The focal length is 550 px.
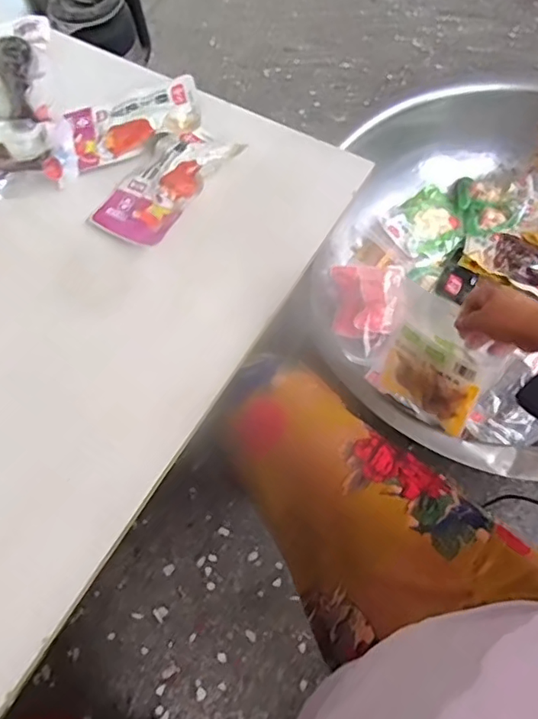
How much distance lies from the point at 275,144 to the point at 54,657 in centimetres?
72.4

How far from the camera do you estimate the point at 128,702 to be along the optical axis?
0.73 meters

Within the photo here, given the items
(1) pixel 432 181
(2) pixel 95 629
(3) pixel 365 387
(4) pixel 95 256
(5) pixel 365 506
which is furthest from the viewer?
(1) pixel 432 181

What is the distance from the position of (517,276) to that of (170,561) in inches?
27.65

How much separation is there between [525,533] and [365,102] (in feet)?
2.90

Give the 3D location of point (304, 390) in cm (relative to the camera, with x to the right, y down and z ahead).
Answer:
(2.8, 2.4, 43.2)

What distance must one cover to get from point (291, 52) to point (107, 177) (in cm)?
92.7

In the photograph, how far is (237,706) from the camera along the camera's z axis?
723 millimetres

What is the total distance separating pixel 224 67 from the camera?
1242 millimetres

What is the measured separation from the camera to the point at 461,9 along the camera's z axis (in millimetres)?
1261

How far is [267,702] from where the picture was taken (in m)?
0.72

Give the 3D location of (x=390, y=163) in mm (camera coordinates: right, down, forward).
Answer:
(210, -338, 960)

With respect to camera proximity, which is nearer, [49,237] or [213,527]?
[49,237]

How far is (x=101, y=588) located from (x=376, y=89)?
42.82 inches

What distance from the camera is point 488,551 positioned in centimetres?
39.7

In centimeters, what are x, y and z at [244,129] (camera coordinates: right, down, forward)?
(-2.2, -21.1, 51.0)

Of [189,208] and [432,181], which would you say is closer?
[189,208]

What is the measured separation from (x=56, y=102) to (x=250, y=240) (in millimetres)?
250

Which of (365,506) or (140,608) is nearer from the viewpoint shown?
(365,506)

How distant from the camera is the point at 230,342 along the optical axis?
1.405ft

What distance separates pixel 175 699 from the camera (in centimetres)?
73.0

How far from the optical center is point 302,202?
47.4 cm

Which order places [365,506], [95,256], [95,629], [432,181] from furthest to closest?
[432,181] > [95,629] > [95,256] > [365,506]
